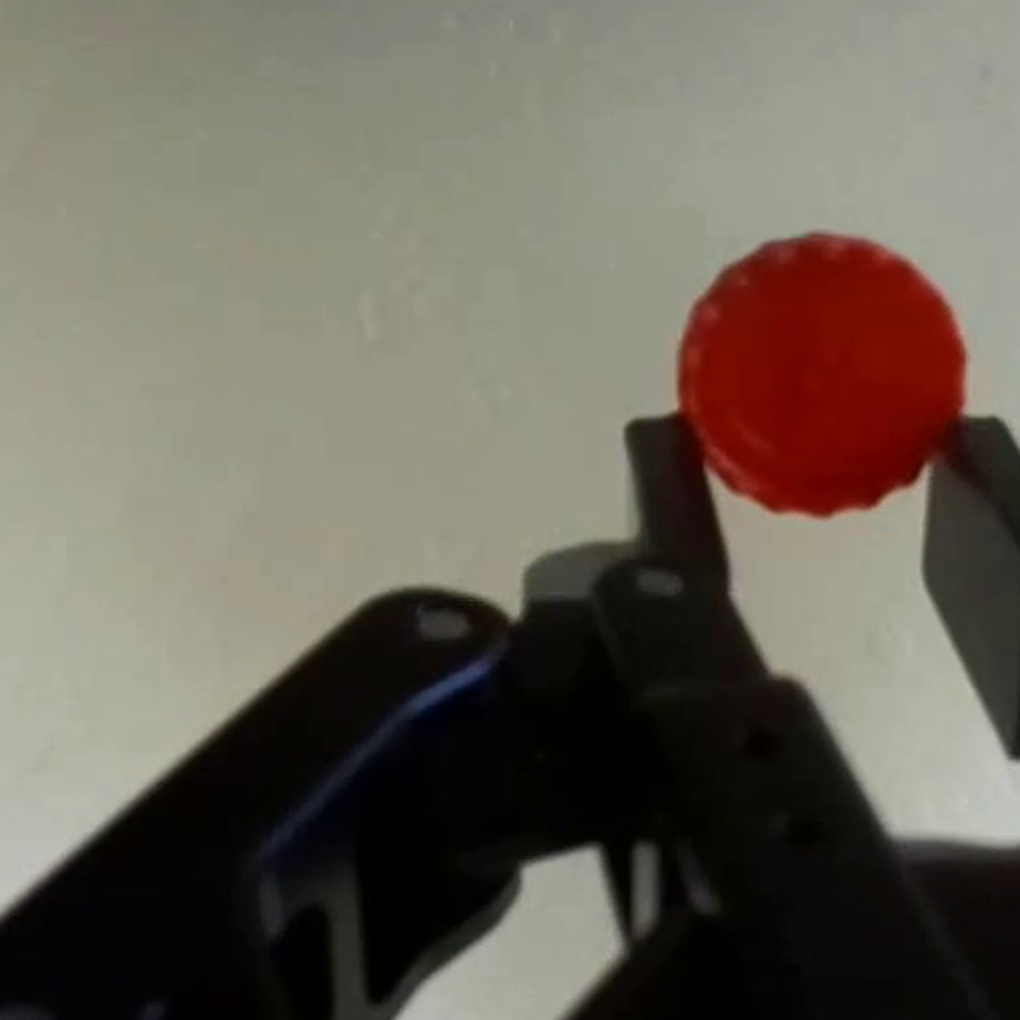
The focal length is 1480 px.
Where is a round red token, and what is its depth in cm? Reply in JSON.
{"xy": [821, 361], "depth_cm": 16.2}
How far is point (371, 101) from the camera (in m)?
0.381
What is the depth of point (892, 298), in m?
0.162
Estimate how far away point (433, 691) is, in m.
0.109
